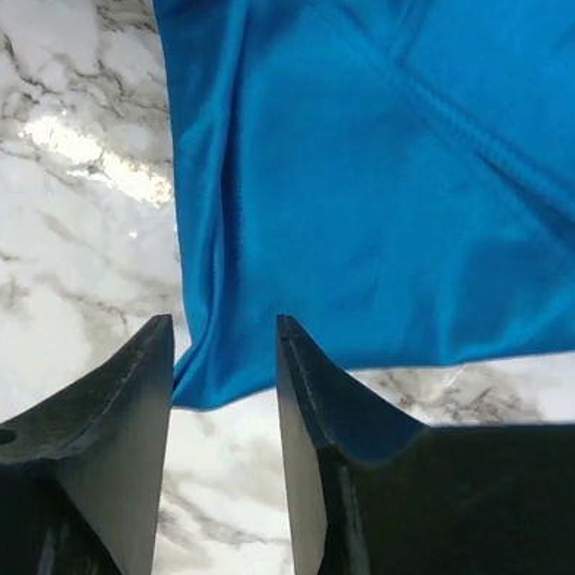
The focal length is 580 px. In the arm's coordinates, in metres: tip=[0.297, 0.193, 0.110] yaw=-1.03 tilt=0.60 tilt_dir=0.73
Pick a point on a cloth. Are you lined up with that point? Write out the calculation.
Cloth: pixel (442, 103)
Spot straight below the gripper: (258, 244)
Offset right in the picture ≈ 0.069 m
Offset up in the picture ≈ 0.053 m
Picture right, in the arm's axes = (cos(yaw), sin(yaw)) = (cos(-1.03), sin(-1.03)) = (0.515, -0.857)
Picture up, in the arm's axes = (-sin(yaw), cos(yaw)) = (0.857, 0.515)
Move = offset right × picture right + offset up × picture up = 0.069 × (0.515, -0.857) + 0.053 × (0.857, 0.515) = (0.081, -0.032) m
New position = tip + move = (0.297, 0.193) + (0.081, -0.032) = (0.378, 0.161) m
Distance to move = √(0.081² + (-0.032)²) = 0.087 m
Lined up (within 0.02 m)? 0.087 ≥ 0.02, so no
